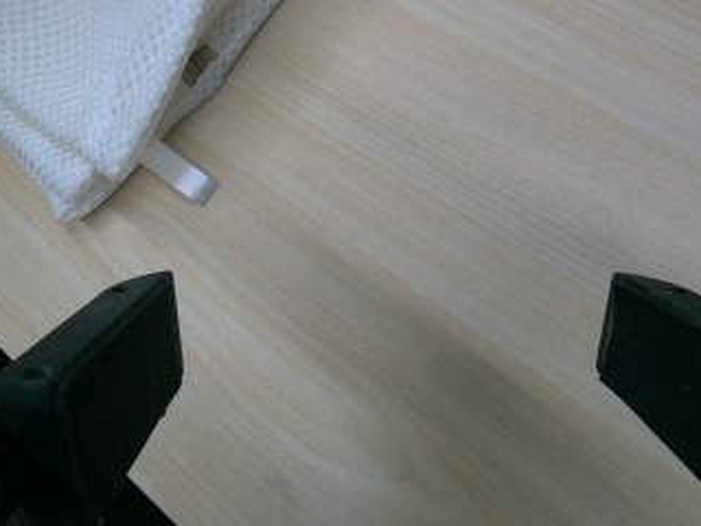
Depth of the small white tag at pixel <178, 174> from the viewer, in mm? The small white tag at pixel <178, 174> sits about 176mm away.
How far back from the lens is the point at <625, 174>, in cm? I'd estimate 14.7cm.
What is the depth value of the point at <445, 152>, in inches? Roughly 6.3in.
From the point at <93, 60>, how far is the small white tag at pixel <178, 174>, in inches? ~2.4in
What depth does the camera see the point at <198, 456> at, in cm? Roughly 15.9cm from the viewpoint.
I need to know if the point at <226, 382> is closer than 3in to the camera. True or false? False.
